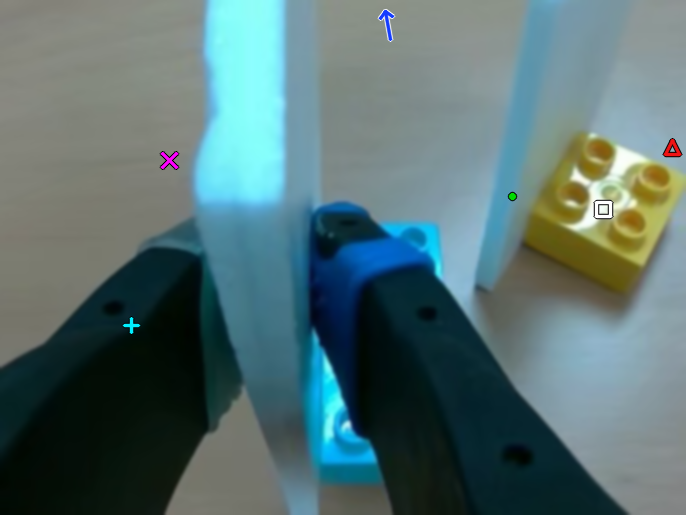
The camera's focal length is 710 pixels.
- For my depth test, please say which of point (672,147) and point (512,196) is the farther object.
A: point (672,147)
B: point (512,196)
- A
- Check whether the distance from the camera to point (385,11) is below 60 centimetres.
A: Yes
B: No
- A
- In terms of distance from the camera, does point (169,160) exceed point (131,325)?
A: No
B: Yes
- B
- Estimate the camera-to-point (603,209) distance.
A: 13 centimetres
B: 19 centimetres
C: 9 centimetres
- B
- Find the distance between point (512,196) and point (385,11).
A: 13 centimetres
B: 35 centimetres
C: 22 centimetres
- A
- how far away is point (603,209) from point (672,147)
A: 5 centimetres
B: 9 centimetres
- A
